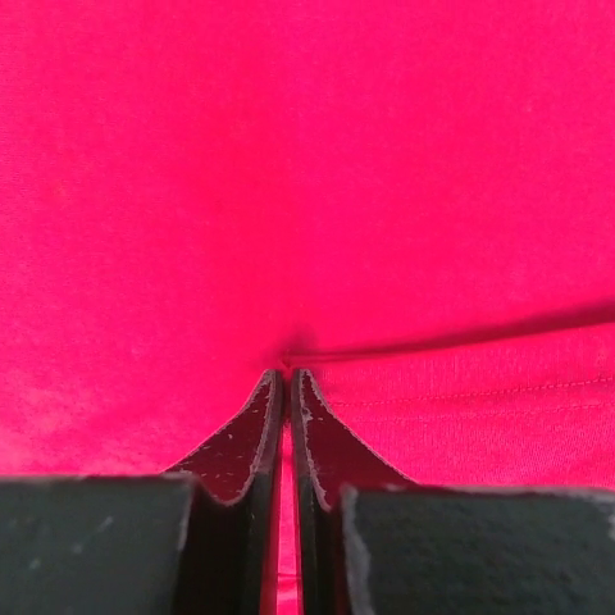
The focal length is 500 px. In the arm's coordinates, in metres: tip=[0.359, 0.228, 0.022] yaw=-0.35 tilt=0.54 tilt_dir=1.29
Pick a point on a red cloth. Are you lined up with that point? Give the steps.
Red cloth: at (276, 154)
Spot straight below the gripper: (289, 373)
Offset right in the image ≈ -0.003 m
Offset up in the image ≈ 0.064 m
Image right, in the arm's axes = (cos(yaw), sin(yaw)) = (cos(-0.35), sin(-0.35)) = (0.939, -0.343)
Image up, in the arm's axes = (-sin(yaw), cos(yaw)) = (0.343, 0.939)
Move = offset right × image right + offset up × image up = -0.003 × (0.939, -0.343) + 0.064 × (0.343, 0.939) = (0.019, 0.061) m
Target = tip + move = (0.359, 0.228) + (0.019, 0.061) = (0.378, 0.289) m
Length of the move = √(0.019² + 0.061²) = 0.064 m
Lined up (within 0.02 m)? 0.064 ≥ 0.02, so no
